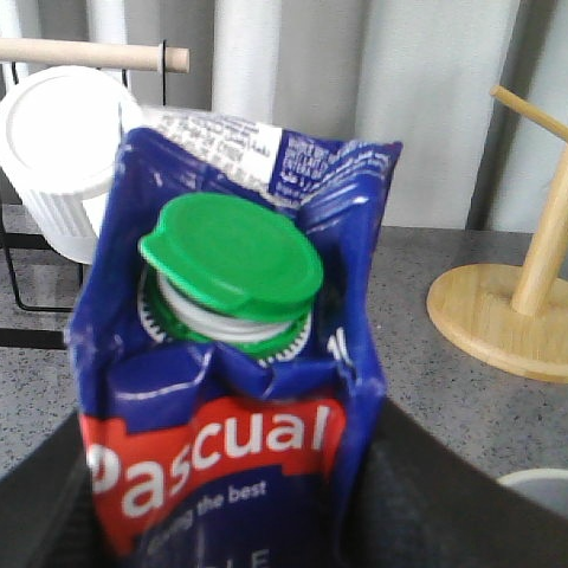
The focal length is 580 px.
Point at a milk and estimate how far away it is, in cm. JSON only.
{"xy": [220, 456], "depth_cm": 8.4}
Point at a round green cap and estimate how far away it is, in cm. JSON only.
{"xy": [232, 255], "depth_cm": 8.5}
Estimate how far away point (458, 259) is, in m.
0.51
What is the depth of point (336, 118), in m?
0.55
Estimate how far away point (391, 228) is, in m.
0.55
